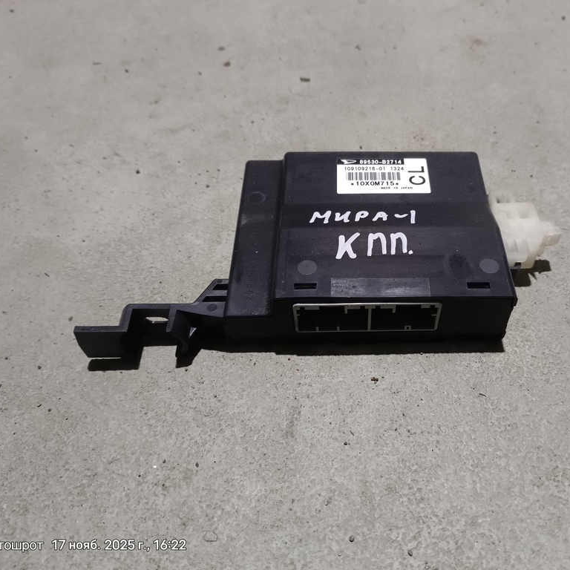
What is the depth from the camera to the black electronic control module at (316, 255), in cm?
29.9
